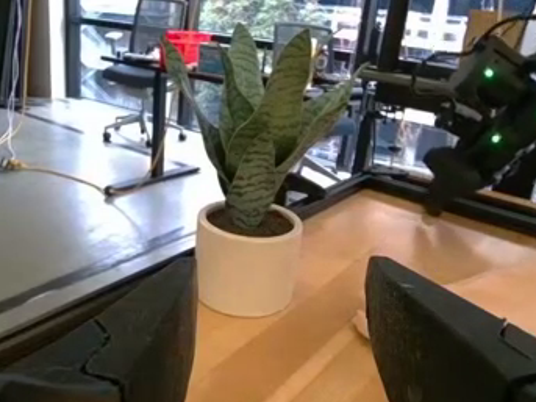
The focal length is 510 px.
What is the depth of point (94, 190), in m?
3.015
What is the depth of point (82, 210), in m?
2.708
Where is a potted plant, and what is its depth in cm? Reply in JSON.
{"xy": [263, 125], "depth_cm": 40.5}
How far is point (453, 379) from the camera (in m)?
0.069
